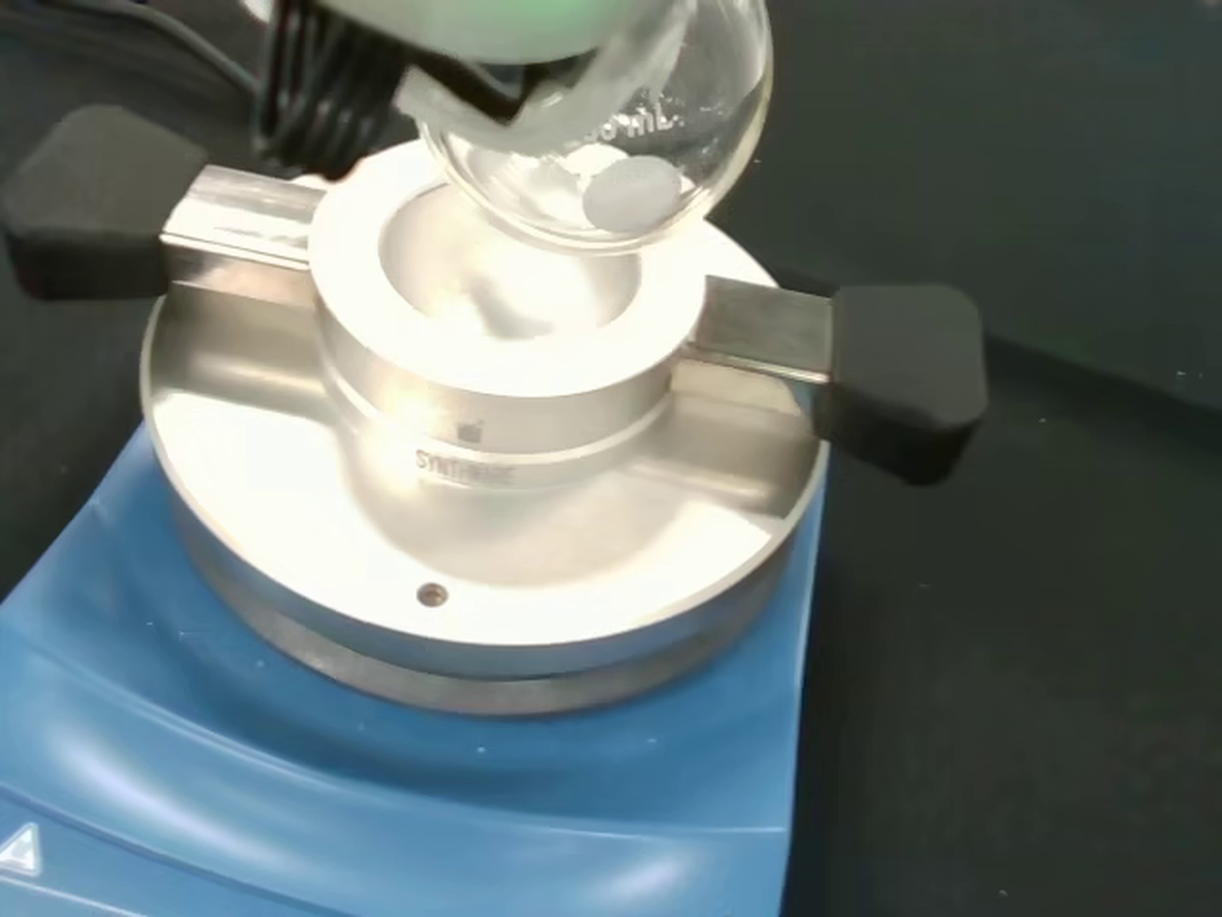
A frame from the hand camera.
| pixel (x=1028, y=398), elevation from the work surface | 0.0 cm |
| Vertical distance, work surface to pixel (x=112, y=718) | 5.9 cm |
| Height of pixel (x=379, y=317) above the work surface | 11.6 cm |
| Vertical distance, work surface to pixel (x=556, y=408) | 11.2 cm |
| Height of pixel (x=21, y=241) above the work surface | 11.0 cm |
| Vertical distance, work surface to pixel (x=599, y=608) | 8.9 cm |
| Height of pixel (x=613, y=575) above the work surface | 9.0 cm |
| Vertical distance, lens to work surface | 27.0 cm |
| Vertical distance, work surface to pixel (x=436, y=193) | 11.6 cm |
